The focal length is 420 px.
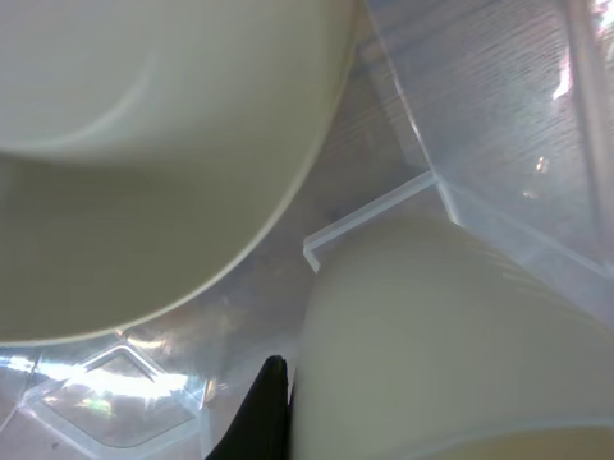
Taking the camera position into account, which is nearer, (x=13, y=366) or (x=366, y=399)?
(x=366, y=399)

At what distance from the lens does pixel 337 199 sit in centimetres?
18.9

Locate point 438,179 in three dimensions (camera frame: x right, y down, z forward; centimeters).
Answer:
(6.0, -2.3, 19.1)

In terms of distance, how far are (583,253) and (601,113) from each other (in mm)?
78

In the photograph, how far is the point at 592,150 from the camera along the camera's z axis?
0.642 ft

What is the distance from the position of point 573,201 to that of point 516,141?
0.168ft

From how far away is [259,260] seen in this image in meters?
0.198

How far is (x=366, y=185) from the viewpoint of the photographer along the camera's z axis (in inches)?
7.39

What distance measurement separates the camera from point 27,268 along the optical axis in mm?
132

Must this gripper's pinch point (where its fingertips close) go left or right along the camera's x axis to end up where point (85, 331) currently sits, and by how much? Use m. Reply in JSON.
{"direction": "left", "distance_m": 0.061}

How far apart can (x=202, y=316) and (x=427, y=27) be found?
0.165 meters

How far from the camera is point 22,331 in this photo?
0.396 feet

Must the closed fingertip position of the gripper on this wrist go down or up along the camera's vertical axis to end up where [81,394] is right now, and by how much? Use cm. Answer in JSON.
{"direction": "down", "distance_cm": 5.6}

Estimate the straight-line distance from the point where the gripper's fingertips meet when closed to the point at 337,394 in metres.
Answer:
0.030

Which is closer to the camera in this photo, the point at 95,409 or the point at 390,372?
the point at 390,372

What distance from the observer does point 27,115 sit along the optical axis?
0.145m

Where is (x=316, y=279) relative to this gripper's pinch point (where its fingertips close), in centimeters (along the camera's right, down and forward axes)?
(0.7, -1.0, 10.7)

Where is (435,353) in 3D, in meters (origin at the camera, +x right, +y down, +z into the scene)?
(0.020, 0.020, 0.066)

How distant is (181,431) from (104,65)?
21.0 centimetres

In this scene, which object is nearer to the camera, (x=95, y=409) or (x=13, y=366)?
(x=13, y=366)

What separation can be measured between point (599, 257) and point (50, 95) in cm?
27.2

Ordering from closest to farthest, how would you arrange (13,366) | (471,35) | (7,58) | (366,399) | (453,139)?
(366,399), (7,58), (471,35), (453,139), (13,366)

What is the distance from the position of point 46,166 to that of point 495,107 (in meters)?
0.182

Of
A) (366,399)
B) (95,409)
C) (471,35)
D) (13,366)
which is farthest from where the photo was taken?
(95,409)

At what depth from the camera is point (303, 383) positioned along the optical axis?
0.076 m

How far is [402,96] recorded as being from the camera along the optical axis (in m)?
0.170

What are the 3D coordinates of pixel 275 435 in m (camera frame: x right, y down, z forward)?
(-0.005, 0.031, 0.063)
